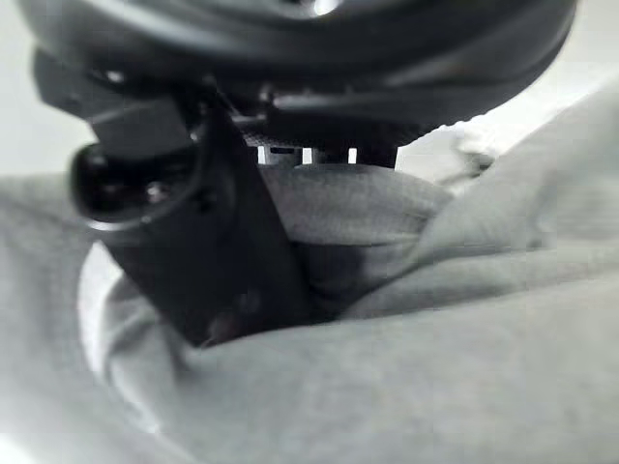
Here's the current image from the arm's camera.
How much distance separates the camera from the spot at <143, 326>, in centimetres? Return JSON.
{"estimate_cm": 7.3}
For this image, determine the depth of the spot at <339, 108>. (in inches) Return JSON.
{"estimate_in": 2.4}
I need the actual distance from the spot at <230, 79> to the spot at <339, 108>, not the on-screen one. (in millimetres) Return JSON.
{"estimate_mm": 23}
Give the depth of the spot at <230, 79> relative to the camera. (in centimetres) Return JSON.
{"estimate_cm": 5.0}
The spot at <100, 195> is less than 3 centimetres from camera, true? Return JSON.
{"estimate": false}
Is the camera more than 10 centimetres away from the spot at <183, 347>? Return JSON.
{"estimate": false}
